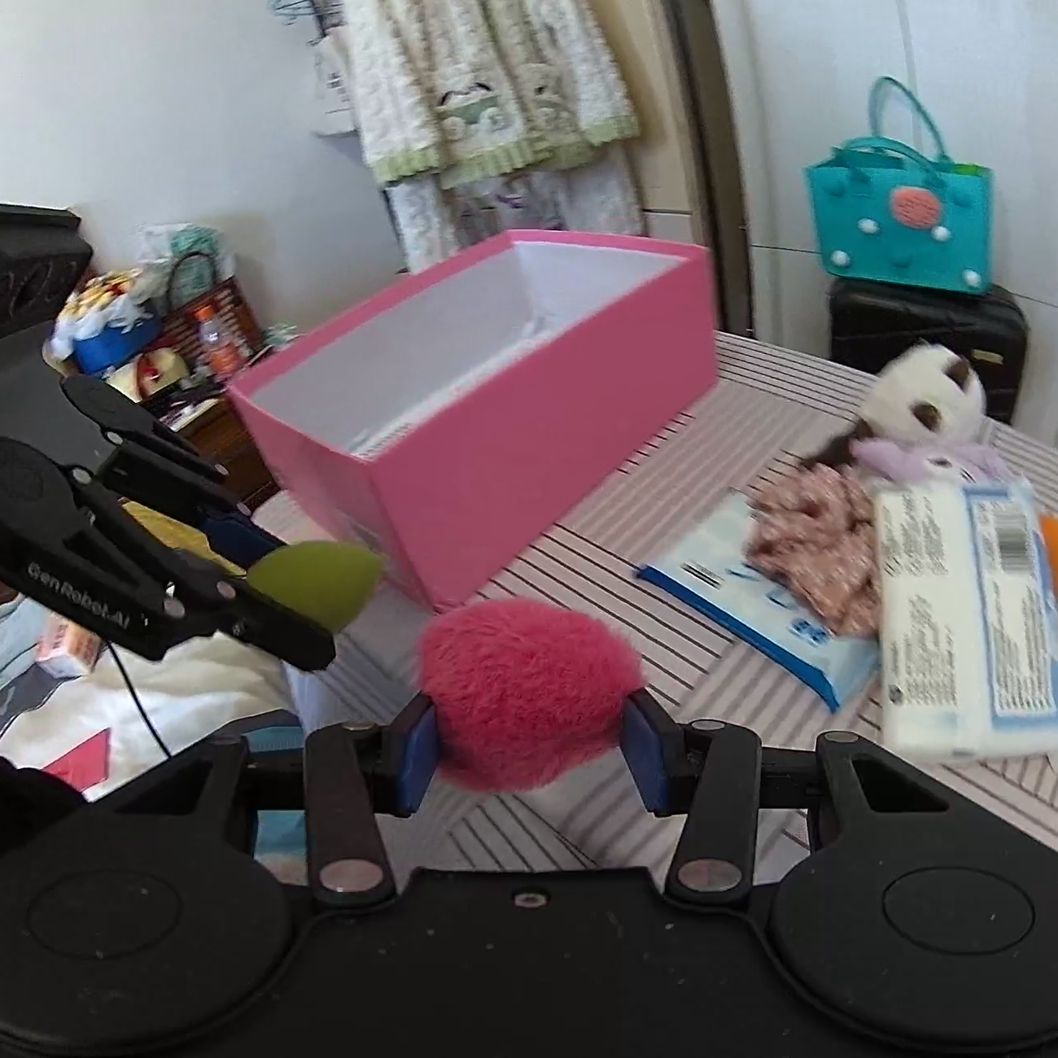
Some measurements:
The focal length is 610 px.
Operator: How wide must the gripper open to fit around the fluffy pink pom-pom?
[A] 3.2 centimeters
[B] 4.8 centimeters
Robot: B
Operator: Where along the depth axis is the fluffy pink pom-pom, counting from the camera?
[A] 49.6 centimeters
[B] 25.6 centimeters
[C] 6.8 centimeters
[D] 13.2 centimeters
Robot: D
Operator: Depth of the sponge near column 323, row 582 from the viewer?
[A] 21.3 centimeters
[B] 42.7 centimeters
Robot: A
